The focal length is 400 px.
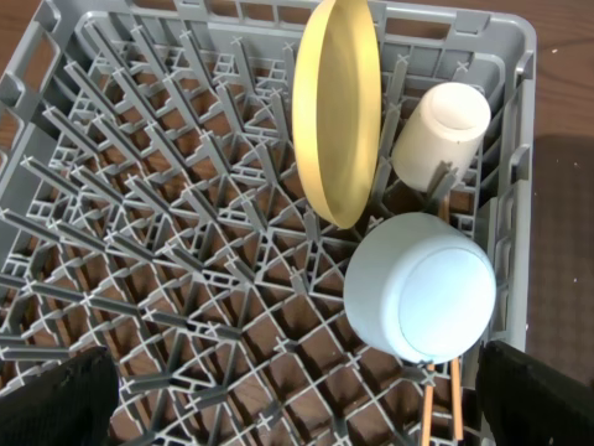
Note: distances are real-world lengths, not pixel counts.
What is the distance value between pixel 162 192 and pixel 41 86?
172 mm

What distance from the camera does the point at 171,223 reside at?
0.412 meters

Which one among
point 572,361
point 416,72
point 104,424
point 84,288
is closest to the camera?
point 104,424

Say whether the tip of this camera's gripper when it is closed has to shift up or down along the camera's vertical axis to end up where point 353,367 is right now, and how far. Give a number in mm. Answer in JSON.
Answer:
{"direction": "down", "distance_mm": 95}

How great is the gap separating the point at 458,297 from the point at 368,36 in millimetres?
233

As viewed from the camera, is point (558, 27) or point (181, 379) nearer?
point (181, 379)

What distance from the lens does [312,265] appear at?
1.279ft

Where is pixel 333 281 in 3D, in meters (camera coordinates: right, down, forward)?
(0.034, 0.056, 0.383)

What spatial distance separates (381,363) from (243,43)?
1.202 ft

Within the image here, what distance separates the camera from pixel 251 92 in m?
0.450

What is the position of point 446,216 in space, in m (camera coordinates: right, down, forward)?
(0.141, -0.006, 0.383)

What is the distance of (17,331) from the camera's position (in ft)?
1.271

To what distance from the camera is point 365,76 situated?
0.373m

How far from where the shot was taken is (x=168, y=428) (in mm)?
351

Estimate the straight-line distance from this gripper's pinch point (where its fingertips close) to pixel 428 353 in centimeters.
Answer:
21.8

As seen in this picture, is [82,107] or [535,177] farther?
[82,107]

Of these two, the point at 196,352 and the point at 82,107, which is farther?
the point at 82,107

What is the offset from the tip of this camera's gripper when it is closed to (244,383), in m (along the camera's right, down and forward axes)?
(-0.046, 0.112, 0.269)

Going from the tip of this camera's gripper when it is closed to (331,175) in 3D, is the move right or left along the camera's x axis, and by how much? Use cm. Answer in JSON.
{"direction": "right", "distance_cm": 3.0}

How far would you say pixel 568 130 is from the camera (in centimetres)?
42.5

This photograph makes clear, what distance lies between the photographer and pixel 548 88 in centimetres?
44.4

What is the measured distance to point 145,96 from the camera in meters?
0.467

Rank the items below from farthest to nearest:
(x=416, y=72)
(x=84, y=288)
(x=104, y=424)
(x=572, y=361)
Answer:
(x=416, y=72), (x=84, y=288), (x=572, y=361), (x=104, y=424)

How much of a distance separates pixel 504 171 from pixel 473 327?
142 millimetres

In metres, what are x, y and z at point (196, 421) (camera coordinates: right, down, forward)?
(-0.090, 0.178, 0.357)

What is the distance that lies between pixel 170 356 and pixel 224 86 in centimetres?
26.5

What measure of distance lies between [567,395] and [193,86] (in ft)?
1.567
